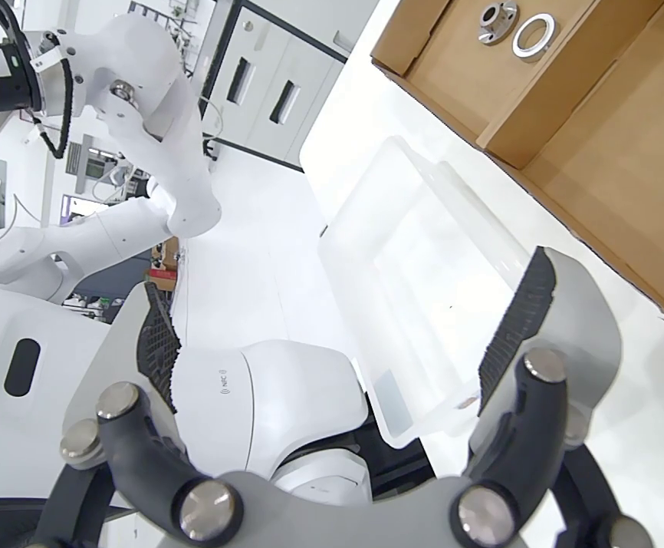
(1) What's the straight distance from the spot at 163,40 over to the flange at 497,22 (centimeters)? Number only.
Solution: 39.1
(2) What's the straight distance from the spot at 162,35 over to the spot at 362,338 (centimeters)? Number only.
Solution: 38.5
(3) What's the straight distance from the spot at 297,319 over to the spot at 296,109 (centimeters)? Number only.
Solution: 174.1
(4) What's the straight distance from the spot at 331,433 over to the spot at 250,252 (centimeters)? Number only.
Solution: 315.0
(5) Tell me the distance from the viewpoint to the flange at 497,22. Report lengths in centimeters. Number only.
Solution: 42.9
